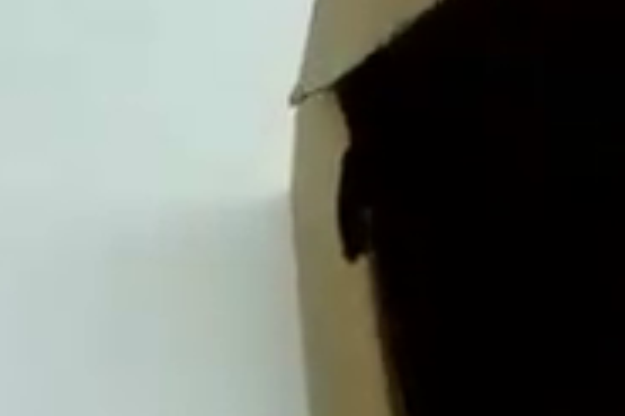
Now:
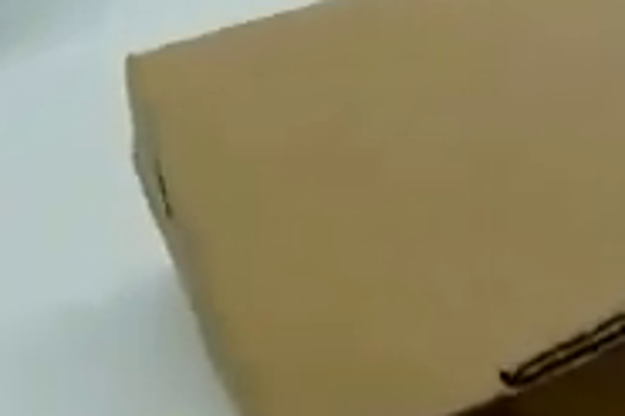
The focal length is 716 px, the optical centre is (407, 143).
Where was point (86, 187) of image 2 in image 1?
[189, 80]
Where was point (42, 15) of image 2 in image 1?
out of view
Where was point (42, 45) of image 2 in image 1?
out of view
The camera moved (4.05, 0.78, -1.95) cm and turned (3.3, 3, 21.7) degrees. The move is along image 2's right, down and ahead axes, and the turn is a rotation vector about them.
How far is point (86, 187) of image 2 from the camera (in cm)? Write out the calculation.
Match in image 1: (189, 80)
Lens distortion: too large to triangulate
Depth by eye ≈ 29.9 cm
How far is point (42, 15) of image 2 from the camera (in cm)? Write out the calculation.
Match in image 1: out of view, so can't triangulate
Depth by eye ≈ 42.2 cm
